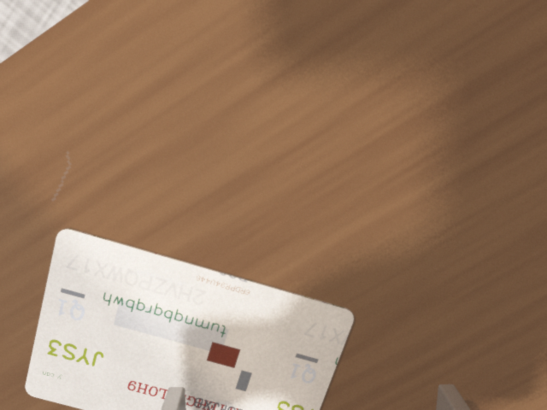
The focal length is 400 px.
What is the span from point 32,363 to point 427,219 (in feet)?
0.396

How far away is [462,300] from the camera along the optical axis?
11.4 centimetres

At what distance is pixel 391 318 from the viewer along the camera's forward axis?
0.379ft

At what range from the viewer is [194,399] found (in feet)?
0.392

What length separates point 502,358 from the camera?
118 millimetres

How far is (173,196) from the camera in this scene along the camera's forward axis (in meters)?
0.108

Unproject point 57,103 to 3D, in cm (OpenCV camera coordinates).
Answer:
(-5.5, -2.6, 10.2)

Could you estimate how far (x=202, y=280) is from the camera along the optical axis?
0.112 m

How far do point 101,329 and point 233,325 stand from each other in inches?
1.50

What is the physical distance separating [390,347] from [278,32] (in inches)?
3.65

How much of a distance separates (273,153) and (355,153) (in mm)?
22

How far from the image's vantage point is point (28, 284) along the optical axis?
112 millimetres

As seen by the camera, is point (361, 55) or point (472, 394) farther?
point (472, 394)

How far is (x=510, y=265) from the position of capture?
11.2 cm

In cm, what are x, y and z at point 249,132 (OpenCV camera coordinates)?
(-0.6, -1.9, 10.4)

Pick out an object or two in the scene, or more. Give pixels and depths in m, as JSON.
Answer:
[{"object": "card", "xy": [176, 334], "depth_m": 0.115}]
